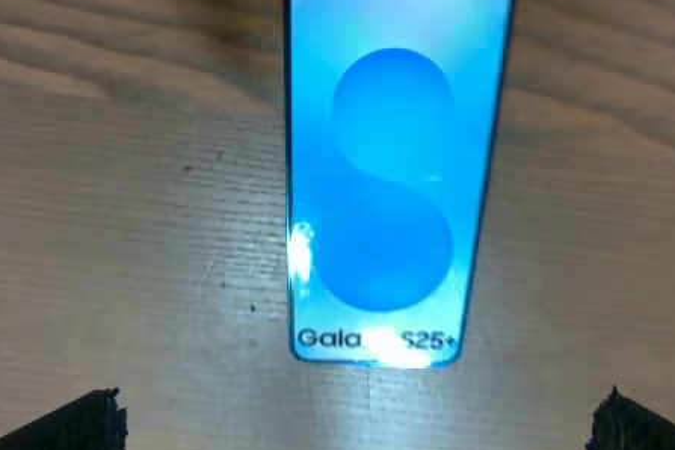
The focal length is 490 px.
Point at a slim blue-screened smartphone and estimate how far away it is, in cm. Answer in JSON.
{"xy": [396, 41], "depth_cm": 16.4}
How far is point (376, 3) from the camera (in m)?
0.159
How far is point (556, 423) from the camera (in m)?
0.249
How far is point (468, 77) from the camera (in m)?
0.169
